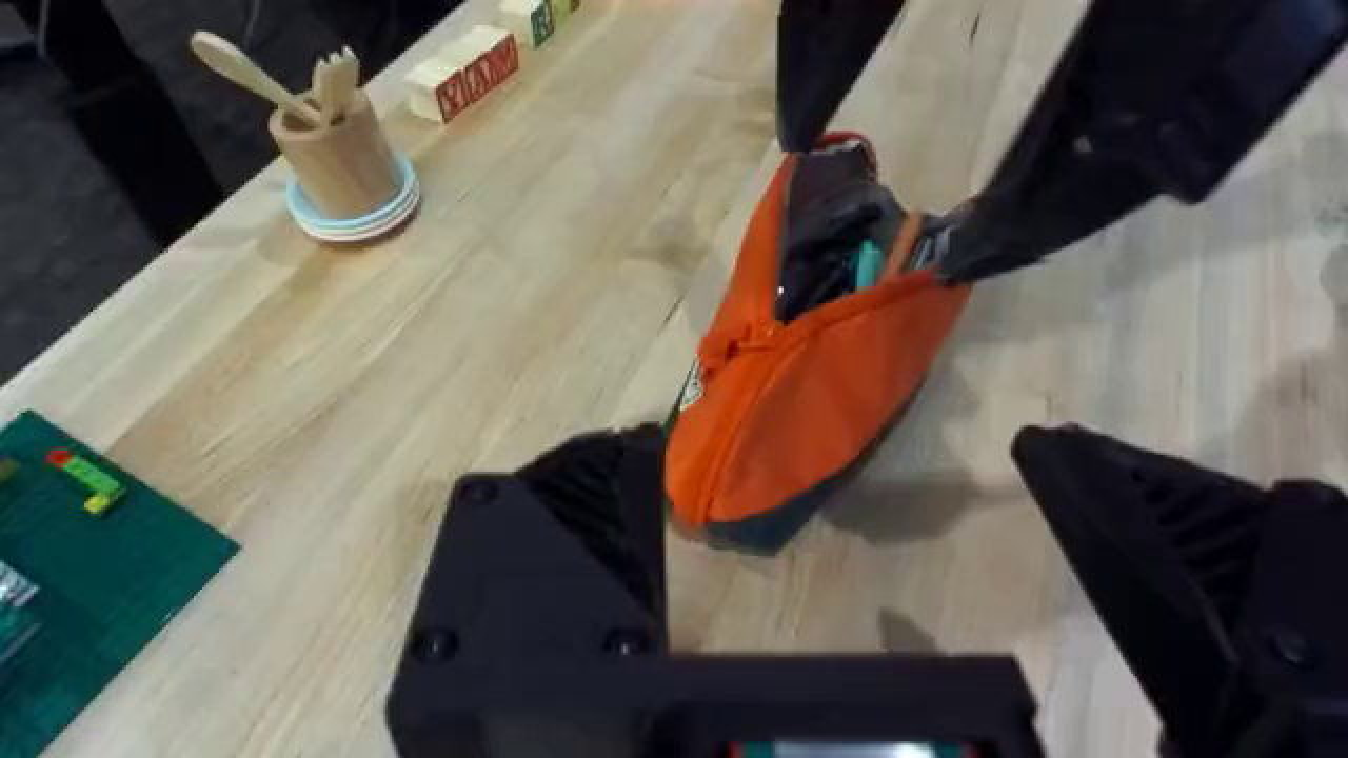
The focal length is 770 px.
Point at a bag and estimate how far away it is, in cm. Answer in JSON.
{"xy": [807, 377], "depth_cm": 32.1}
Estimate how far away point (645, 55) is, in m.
0.617
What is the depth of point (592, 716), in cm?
9.4
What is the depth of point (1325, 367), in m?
0.421
